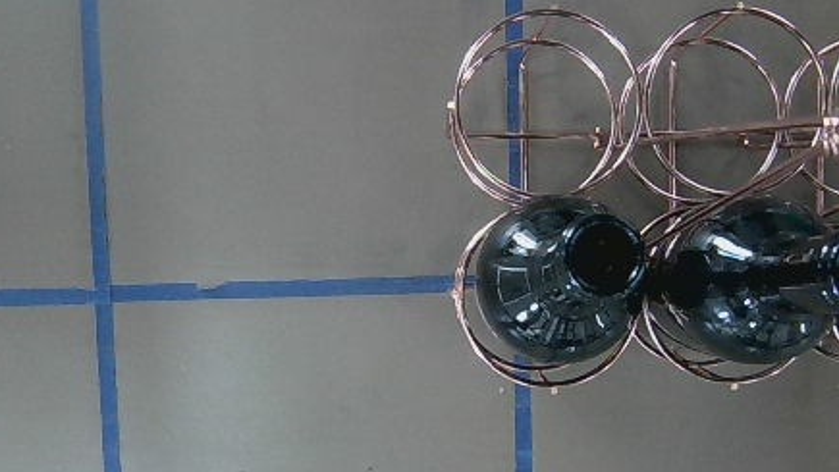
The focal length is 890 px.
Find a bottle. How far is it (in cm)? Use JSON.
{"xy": [562, 264], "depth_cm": 27.6}
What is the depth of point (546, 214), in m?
0.358
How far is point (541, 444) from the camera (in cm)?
53.6
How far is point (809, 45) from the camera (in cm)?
48.2
